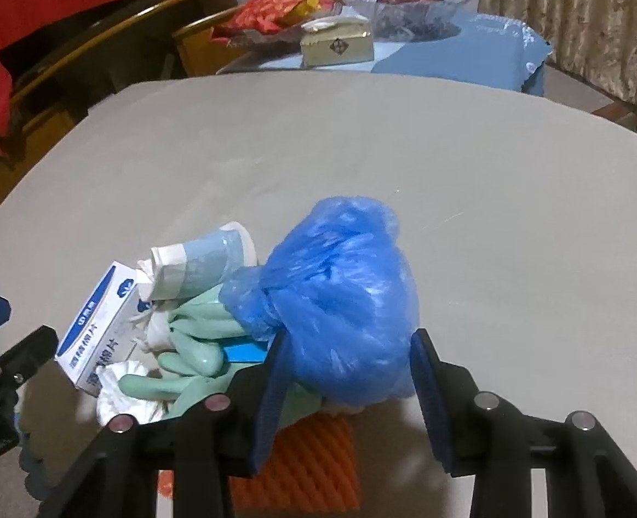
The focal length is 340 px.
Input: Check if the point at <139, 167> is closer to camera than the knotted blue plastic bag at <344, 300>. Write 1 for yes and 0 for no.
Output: 0
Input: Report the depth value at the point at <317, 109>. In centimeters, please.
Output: approximately 39.9 cm
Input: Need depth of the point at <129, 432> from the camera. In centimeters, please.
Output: approximately 6.7 cm
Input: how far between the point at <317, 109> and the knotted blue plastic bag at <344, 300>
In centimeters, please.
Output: approximately 34.6 cm
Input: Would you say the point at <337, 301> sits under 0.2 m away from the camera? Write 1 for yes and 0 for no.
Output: 1
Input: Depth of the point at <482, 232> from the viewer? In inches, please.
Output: approximately 9.1 in
